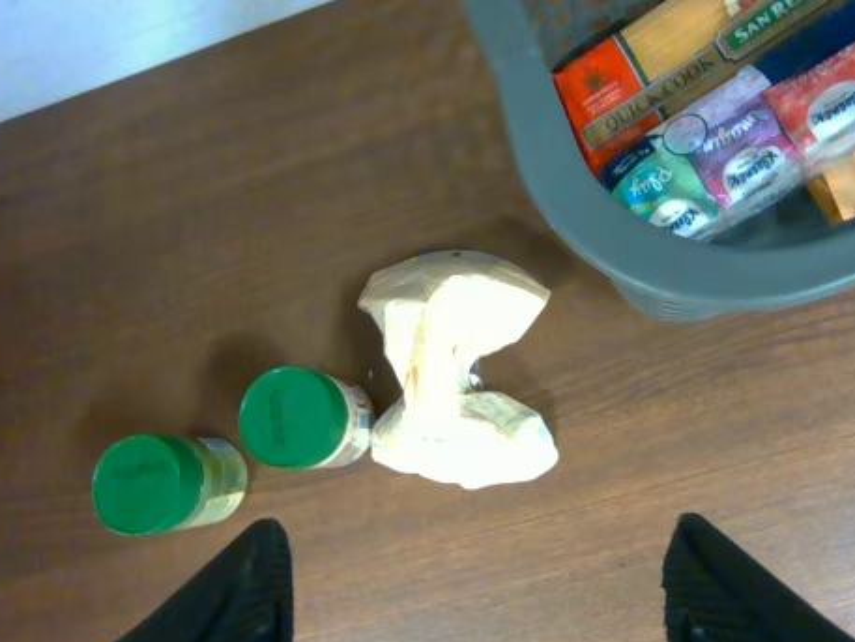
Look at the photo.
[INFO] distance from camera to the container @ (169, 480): 39 cm
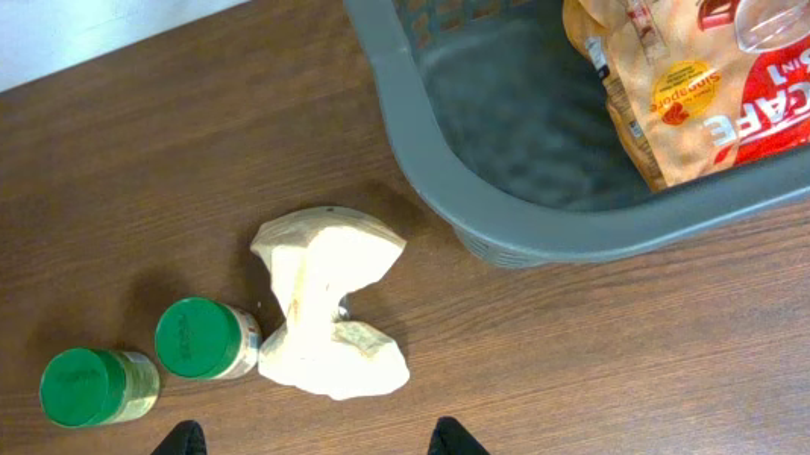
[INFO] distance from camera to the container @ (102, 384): 40 cm
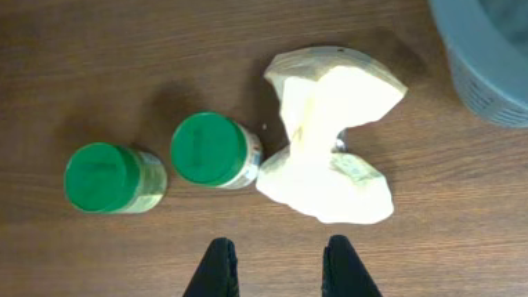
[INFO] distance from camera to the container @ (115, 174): 41 cm
